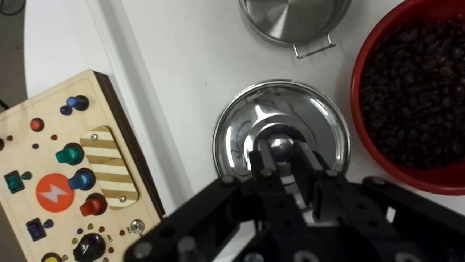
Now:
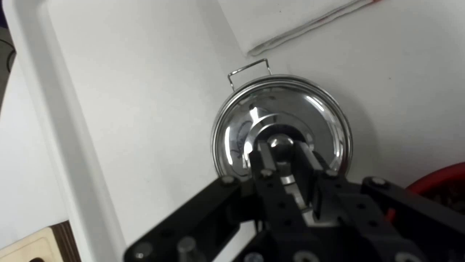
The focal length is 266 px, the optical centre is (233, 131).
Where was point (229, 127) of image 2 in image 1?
moved
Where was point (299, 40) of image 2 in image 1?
out of view
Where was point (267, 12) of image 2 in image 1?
out of view
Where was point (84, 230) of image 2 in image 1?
[122, 72]
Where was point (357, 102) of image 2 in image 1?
out of view
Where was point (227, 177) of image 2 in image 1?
on the gripper
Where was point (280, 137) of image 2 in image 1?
moved
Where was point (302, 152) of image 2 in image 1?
on the gripper
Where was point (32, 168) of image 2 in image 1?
[64, 31]
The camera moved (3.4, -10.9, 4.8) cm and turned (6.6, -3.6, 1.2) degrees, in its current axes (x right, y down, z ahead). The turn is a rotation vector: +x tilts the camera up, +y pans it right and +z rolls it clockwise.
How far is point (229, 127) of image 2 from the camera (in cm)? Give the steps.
In image 1: it moved, so can't triangulate
Depth: about 20.4 cm
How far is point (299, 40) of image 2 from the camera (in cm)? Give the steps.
In image 1: out of view, so can't triangulate
Depth: about 23.5 cm
